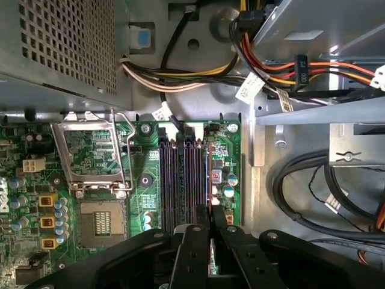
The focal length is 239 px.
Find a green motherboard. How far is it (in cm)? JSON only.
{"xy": [142, 181], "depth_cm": 20.0}
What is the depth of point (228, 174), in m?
0.199
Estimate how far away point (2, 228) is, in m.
0.203
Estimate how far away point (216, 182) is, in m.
0.193
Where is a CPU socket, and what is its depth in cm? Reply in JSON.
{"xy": [99, 226], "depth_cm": 20.3}
